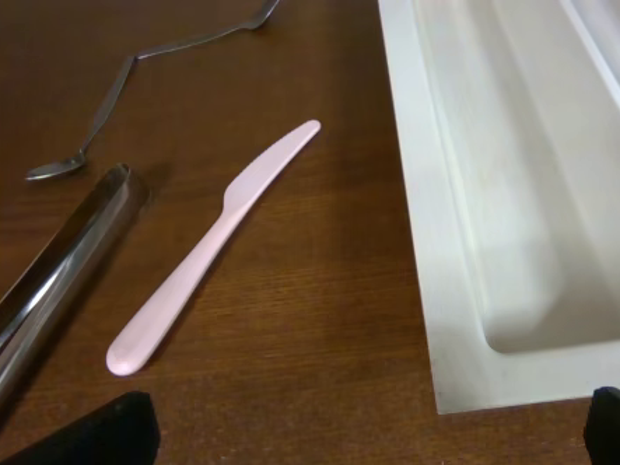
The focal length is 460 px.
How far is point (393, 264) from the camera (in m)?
0.221
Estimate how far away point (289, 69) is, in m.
0.315
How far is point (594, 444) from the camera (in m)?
0.093
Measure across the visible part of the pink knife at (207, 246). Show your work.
True size ≈ 16.4 cm
Opposite edges: (113, 373), (294, 130)
Size in pixels = sqrt((294 - 113)^2 + (373 - 130)^2) = 303 px
